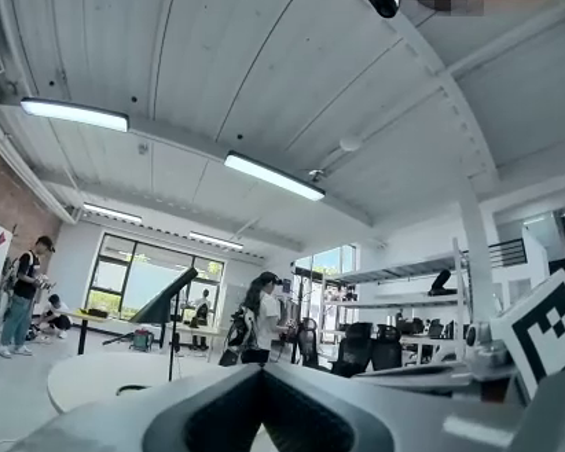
Estimate depth: the lamp at (x=164, y=298). Tell me briefly. Around 0.57 m.
Compute the depth of the surface at (x=289, y=210) in camera coordinates. Answer in a sentence. It's about 3.12 m away.
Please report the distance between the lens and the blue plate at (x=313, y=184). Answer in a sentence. I can't answer that: there isn't a blue plate in the photo.
If you stretched a string from the surface at (x=222, y=154) straight to the surface at (x=408, y=98), how long would it be? Tell me briefly. Roughly 1.65 m in a straight line.
